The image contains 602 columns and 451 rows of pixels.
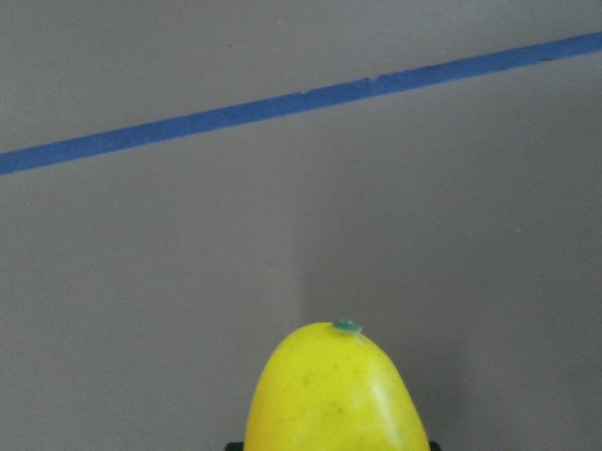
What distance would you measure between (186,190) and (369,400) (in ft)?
0.397

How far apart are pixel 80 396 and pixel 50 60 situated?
0.504ft

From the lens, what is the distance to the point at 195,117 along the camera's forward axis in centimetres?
20.3

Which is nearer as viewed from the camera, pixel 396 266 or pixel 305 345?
pixel 305 345

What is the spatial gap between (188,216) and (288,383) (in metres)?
0.093

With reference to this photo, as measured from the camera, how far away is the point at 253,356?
19.7 cm

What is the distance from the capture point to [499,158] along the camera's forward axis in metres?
0.209

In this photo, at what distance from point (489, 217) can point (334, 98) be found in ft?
0.303

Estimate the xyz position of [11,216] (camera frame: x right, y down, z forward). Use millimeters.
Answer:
(-130, -5, 196)

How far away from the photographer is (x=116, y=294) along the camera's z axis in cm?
19.6

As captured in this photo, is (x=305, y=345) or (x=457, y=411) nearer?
(x=305, y=345)

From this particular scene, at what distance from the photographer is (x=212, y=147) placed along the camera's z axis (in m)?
0.202

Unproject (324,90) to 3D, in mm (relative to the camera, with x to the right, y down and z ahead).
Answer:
(11, -65, 207)

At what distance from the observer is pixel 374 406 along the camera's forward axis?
0.136 meters

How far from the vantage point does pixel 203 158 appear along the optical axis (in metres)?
0.202

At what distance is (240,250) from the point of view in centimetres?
20.0

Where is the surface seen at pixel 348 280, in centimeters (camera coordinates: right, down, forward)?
(2.2, 2.4, 20.1)

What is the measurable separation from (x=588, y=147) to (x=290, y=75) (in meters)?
0.148

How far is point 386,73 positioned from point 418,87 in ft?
0.055

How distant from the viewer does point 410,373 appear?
0.199 m
